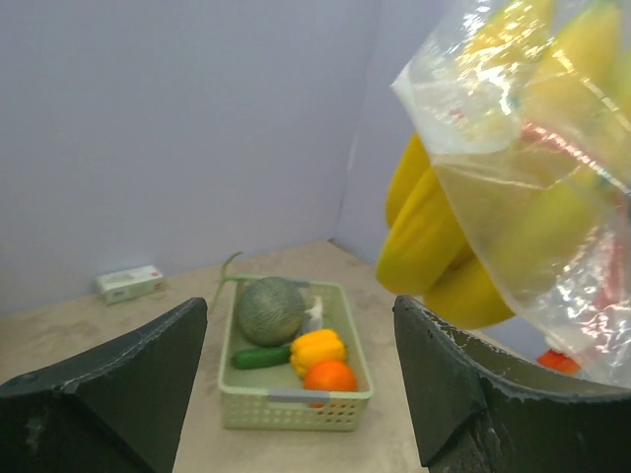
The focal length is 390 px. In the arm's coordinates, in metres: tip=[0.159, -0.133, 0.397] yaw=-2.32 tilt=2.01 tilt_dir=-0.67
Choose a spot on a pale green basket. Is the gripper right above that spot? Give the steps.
Pale green basket: pixel (266, 398)
Where the gripper would land: below the picture
Offset right in the picture ≈ -0.003 m
Offset up in the picture ≈ 0.246 m
Picture right, in the arm's axes = (cos(yaw), sin(yaw)) = (cos(-2.32), sin(-2.32)) = (-0.681, -0.732)
Picture up, in the arm's axes = (-sin(yaw), cos(yaw)) = (0.732, -0.681)
Move = offset right × picture right + offset up × picture up = -0.003 × (-0.681, -0.732) + 0.246 × (0.732, -0.681) = (0.182, -0.165) m
Target = tip + move = (0.159, -0.133) + (0.182, -0.165) = (0.341, -0.298) m
Length of the move = √(0.182² + (-0.165)²) = 0.246 m
Lined up (within 0.02 m)? 0.246 ≥ 0.02, so no
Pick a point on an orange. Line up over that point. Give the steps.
Orange: pixel (329, 374)
Where the gripper would land: below the picture
Offset right in the picture ≈ 0.082 m
Offset up in the picture ≈ 0.310 m
Picture right, in the arm's axes = (cos(yaw), sin(yaw)) = (cos(-2.32), sin(-2.32)) = (-0.681, -0.732)
Picture up, in the arm's axes = (-sin(yaw), cos(yaw)) = (0.732, -0.681)
Move = offset right × picture right + offset up × picture up = 0.082 × (-0.681, -0.732) + 0.310 × (0.732, -0.681) = (0.171, -0.271) m
Target = tip + move = (0.159, -0.133) + (0.171, -0.271) = (0.330, -0.404) m
Length of the move = √(0.171² + (-0.271)²) = 0.320 m
Lined up before the move (within 0.02 m)? 0.320 ≥ 0.02, so no
